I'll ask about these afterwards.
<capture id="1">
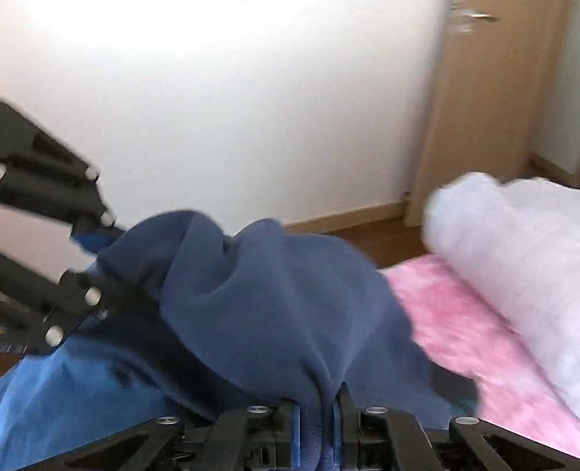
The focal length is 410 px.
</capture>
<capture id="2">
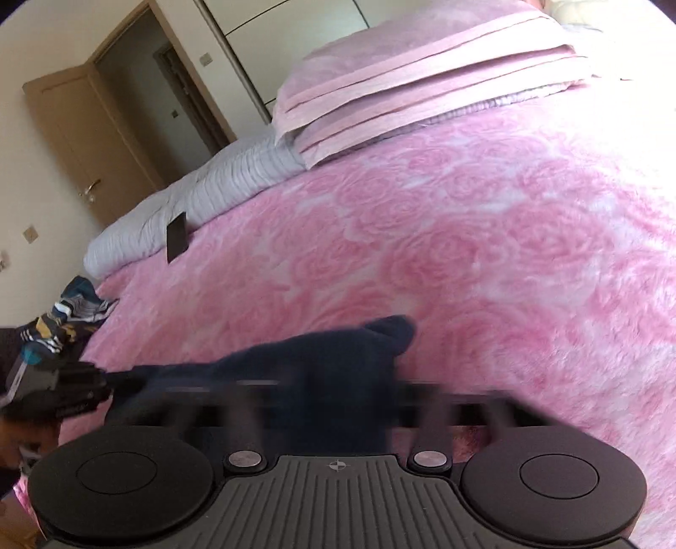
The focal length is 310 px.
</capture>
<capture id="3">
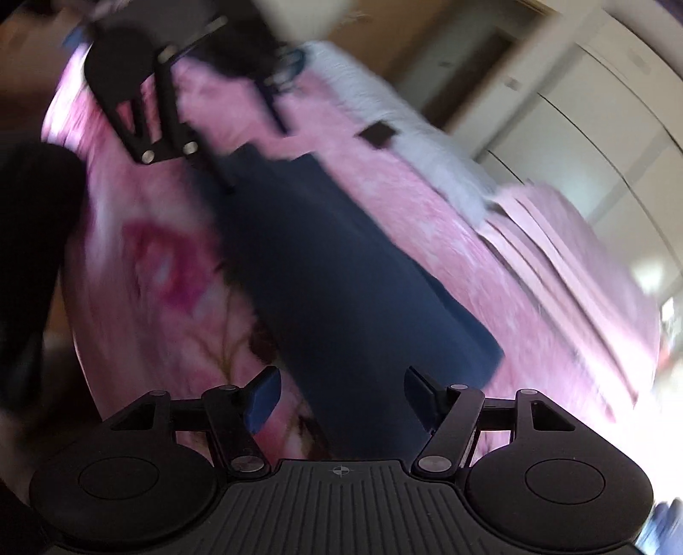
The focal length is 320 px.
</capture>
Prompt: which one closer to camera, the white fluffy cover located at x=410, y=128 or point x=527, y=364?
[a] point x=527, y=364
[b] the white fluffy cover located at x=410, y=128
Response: a

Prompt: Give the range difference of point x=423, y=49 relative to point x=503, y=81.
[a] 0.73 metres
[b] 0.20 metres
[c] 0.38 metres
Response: a

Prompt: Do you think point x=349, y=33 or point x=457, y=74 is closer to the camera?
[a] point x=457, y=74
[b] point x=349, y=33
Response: b

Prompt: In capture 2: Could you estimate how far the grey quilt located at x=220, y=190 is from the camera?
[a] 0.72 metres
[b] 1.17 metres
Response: a

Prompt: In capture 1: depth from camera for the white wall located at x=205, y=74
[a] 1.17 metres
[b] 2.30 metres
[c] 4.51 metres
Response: a

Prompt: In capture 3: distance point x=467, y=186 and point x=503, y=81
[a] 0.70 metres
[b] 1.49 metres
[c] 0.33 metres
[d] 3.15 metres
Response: b

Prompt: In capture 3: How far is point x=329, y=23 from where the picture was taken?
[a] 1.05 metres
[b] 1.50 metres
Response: b

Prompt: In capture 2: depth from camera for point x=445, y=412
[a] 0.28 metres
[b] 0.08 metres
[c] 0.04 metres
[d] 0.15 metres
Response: b

